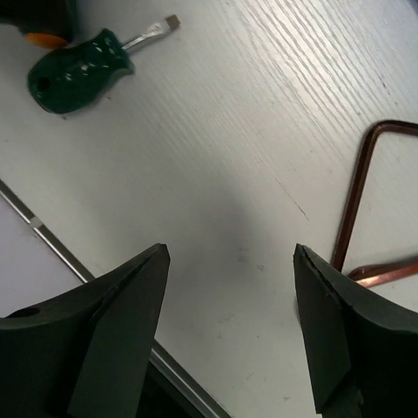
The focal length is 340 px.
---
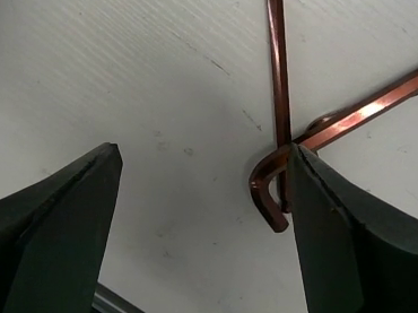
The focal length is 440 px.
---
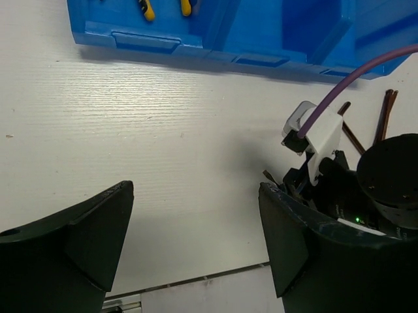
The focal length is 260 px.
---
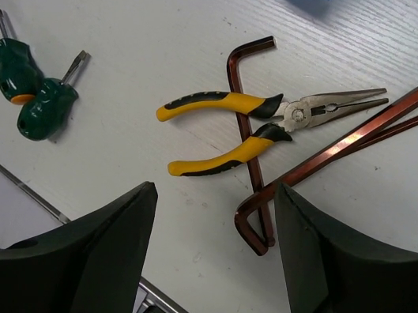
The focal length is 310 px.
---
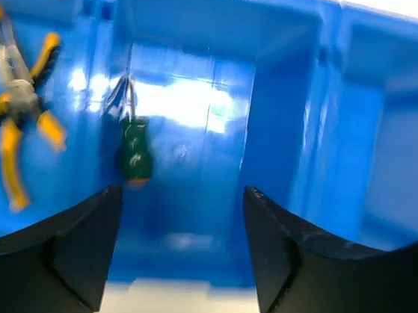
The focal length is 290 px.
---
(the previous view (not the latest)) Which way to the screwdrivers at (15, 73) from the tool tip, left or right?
The answer is left.
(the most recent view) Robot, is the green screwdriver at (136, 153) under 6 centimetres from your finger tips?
No.
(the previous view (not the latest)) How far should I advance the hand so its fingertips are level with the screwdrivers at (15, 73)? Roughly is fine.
15 centimetres ahead.
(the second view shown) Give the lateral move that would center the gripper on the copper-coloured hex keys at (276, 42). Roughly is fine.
3 centimetres to the right or so.
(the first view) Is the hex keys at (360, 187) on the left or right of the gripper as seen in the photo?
Right!
